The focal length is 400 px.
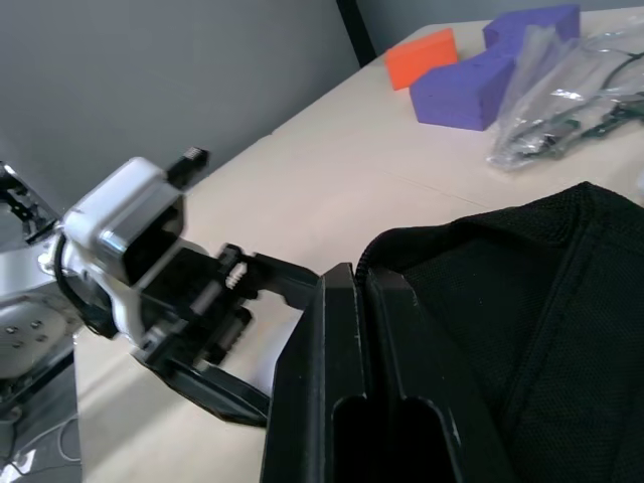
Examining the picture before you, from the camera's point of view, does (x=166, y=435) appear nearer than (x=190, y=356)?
No

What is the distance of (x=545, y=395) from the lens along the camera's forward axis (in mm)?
90

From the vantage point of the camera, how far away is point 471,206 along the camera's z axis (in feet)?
1.15

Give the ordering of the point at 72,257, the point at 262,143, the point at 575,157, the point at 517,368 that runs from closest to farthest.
the point at 517,368 < the point at 72,257 < the point at 575,157 < the point at 262,143

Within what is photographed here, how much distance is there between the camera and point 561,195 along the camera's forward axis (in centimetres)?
11.6

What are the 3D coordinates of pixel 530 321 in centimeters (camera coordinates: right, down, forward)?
(4.8, 1.9, 9.0)

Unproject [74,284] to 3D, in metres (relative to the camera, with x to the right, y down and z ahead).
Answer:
(-0.152, 0.029, 0.241)

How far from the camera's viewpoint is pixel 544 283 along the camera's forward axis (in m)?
0.09

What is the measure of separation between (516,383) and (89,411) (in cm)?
39.0

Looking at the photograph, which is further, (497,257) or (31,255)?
(31,255)

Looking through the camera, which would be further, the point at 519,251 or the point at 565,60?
the point at 565,60

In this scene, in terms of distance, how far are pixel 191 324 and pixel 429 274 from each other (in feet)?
0.43

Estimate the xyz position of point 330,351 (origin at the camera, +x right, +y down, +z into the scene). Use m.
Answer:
(0.001, 0.019, 0.064)

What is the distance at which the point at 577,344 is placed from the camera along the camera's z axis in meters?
0.09

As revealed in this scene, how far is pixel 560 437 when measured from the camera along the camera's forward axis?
8.2 cm

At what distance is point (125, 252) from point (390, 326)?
0.13 metres

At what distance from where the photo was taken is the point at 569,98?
1.319 feet

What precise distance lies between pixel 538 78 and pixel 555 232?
0.41m

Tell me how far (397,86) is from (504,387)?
0.58m

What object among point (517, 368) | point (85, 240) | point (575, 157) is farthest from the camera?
point (575, 157)

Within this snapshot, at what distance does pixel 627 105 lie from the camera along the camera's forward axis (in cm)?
35.9

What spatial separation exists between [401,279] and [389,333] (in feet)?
0.07

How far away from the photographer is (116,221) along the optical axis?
0.15 meters
